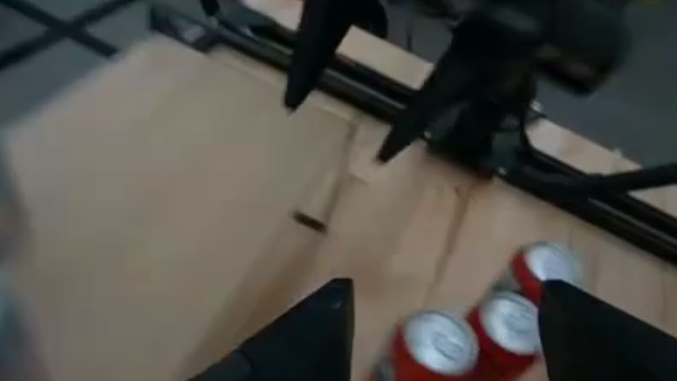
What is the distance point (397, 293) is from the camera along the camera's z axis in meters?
0.56

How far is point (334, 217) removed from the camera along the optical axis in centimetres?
61.2

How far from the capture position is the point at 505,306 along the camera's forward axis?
0.42 m

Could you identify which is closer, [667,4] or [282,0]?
[282,0]

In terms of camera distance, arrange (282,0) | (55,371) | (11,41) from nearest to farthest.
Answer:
(55,371), (282,0), (11,41)

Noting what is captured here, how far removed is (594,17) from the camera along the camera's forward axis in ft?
0.69

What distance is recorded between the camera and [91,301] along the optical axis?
33.0cm

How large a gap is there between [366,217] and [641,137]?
7.888 ft

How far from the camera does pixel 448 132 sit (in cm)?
71.7

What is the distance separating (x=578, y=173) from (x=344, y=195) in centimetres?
34.1

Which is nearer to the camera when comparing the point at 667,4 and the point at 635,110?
the point at 635,110

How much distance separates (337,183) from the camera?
649 mm

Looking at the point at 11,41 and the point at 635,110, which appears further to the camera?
the point at 635,110

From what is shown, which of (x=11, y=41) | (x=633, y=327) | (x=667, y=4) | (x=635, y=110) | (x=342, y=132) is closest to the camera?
(x=633, y=327)

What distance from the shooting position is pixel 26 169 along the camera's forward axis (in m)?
0.38

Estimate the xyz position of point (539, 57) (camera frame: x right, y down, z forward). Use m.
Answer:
(0.088, -0.058, 0.234)

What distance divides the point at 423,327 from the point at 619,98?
2.78 metres

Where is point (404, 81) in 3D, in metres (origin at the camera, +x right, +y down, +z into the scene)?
(0.100, -0.162, 0.823)

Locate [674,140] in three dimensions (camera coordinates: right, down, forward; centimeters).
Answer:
(167.4, -25.1, 258.9)

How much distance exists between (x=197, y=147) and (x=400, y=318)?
254mm

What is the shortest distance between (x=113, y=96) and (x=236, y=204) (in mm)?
138

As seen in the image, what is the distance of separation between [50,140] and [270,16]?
508mm

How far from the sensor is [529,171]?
71.2cm
